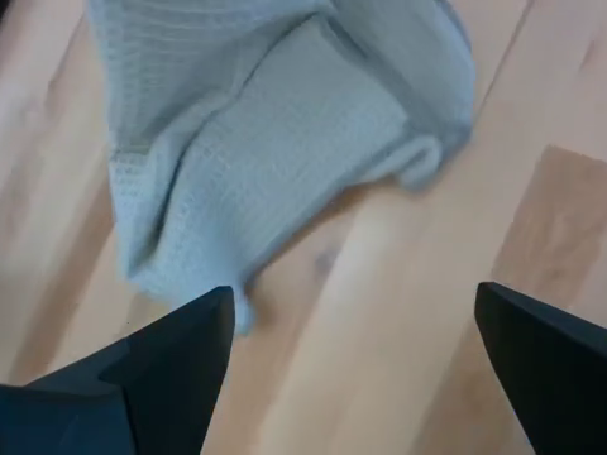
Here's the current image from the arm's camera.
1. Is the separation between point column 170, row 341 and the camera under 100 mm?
Yes.
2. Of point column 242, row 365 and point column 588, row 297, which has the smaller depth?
Point column 588, row 297.
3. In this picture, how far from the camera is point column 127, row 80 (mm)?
224 mm.
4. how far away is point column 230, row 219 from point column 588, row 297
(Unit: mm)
214 mm.
